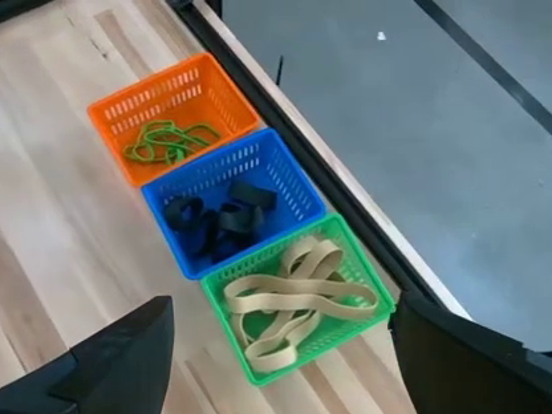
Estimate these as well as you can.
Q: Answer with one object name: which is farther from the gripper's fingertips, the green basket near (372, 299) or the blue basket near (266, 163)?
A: The blue basket
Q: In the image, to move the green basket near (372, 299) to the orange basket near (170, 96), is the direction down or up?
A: Up
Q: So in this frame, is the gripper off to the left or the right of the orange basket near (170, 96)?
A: Right
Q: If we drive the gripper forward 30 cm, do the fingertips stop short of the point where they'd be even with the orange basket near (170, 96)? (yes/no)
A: Yes
